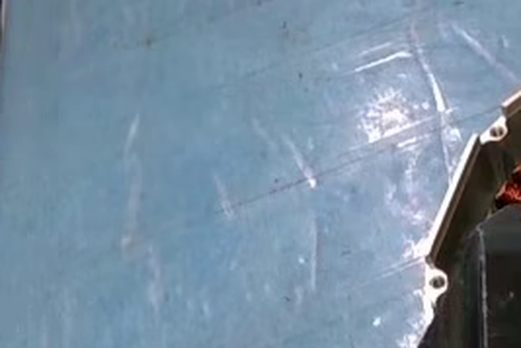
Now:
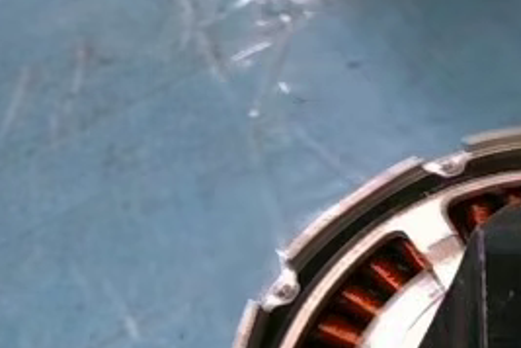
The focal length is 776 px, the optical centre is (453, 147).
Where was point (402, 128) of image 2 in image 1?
out of view
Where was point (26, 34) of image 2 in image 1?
out of view
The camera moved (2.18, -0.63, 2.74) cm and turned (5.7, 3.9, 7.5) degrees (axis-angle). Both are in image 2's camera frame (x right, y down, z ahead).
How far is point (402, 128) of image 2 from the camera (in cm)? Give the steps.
In image 1: out of view, so can't triangulate
Depth ≈ 18.7 cm
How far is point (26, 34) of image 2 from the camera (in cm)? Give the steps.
In image 1: out of view, so can't triangulate
Depth ≈ 25.8 cm
